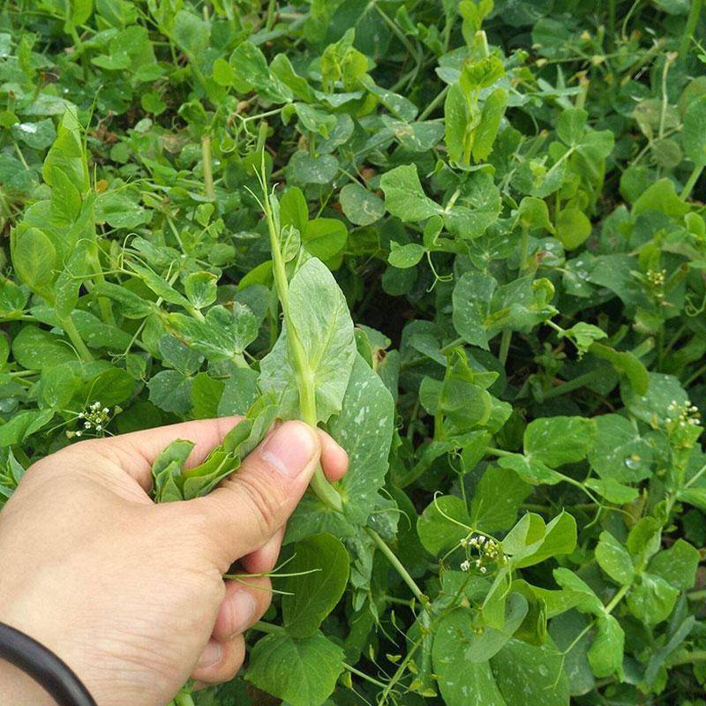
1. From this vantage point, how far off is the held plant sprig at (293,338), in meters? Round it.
0.44 m
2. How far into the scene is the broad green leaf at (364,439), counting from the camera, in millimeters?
473 mm
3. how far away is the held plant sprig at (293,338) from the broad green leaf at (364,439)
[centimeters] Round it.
6 cm
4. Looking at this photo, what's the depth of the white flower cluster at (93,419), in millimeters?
526 mm
